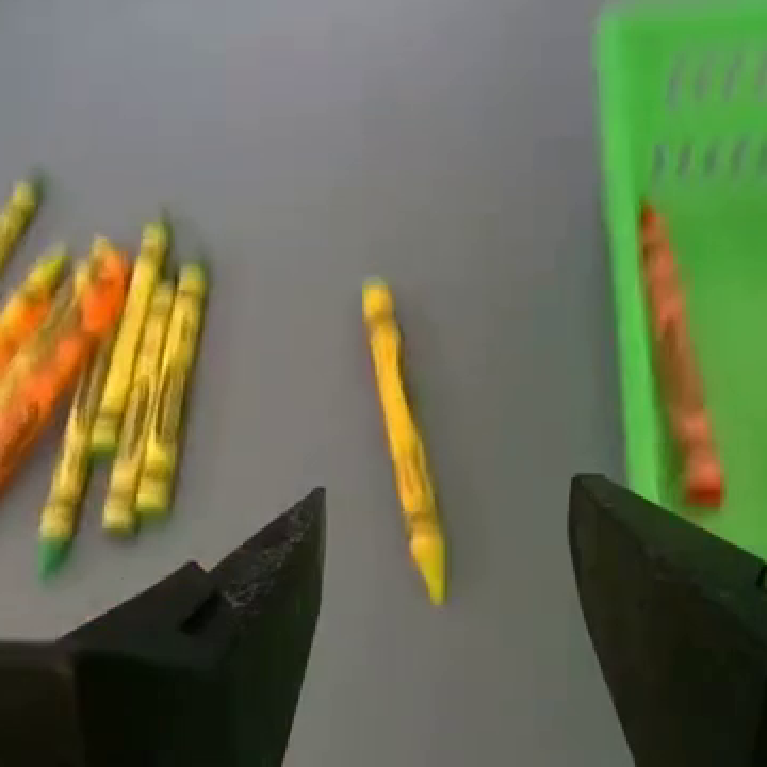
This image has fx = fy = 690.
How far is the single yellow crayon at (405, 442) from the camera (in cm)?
19.5
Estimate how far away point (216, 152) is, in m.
0.255
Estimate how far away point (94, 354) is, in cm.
21.1
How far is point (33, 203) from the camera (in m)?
0.255
